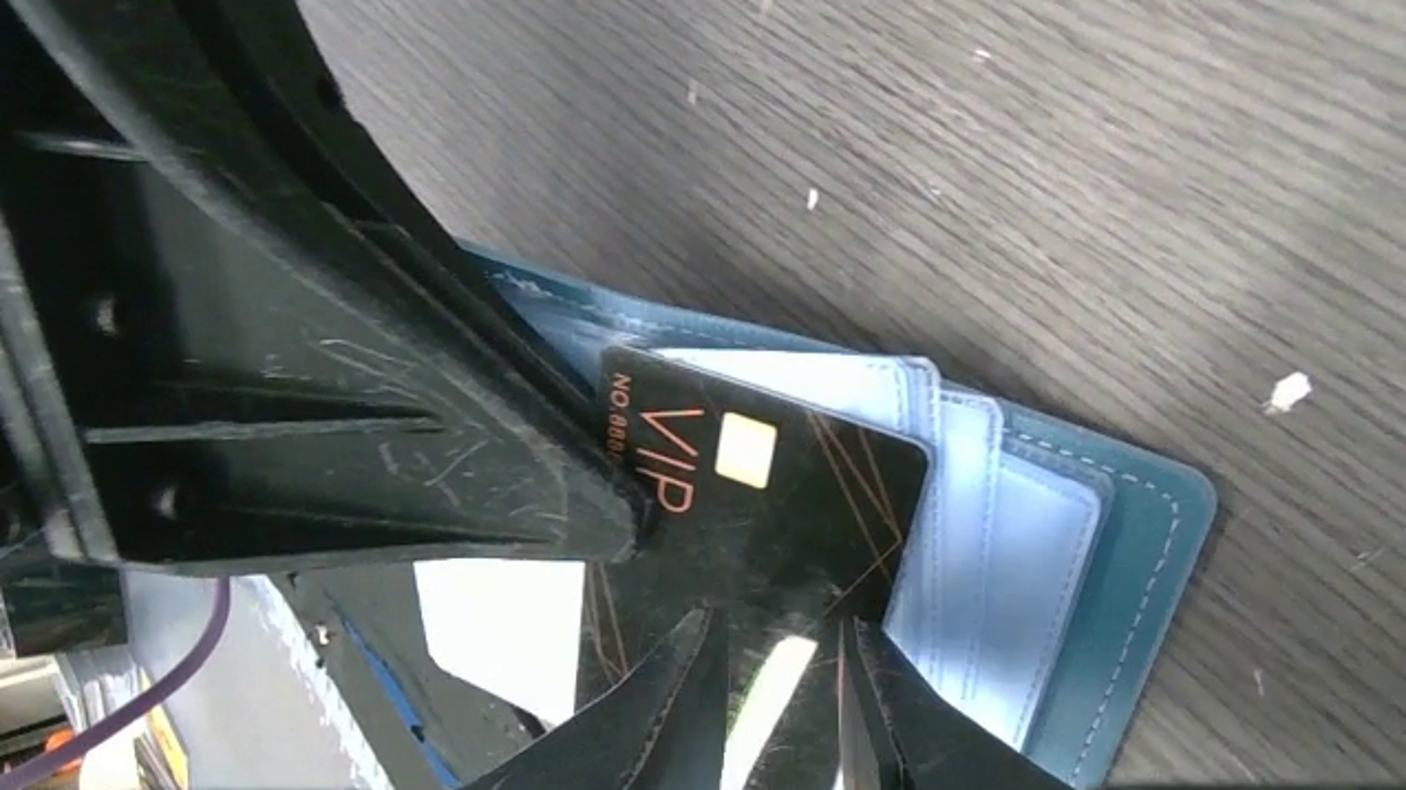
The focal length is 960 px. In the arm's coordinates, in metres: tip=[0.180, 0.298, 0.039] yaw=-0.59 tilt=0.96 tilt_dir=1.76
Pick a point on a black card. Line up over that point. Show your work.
Black card: pixel (784, 488)
Where the gripper would land: (807, 622)
Offset right in the image ≈ -0.001 m
Offset up in the image ≈ 0.022 m
Image right, in the arm's axes = (cos(yaw), sin(yaw)) = (cos(-0.59), sin(-0.59)) = (0.831, -0.556)
Image up, in the arm's axes = (-sin(yaw), cos(yaw)) = (0.556, 0.831)
Move = offset right · image right + offset up · image up = -0.001 · (0.831, -0.556) + 0.022 · (0.556, 0.831) = (0.011, 0.019) m
New position = tip + move = (0.180, 0.298) + (0.011, 0.019) = (0.191, 0.317) m
Length of the move = √(0.011² + 0.019²) = 0.022 m
Lined up before moving (within 0.02 m)? 0.022 ≥ 0.02, so no
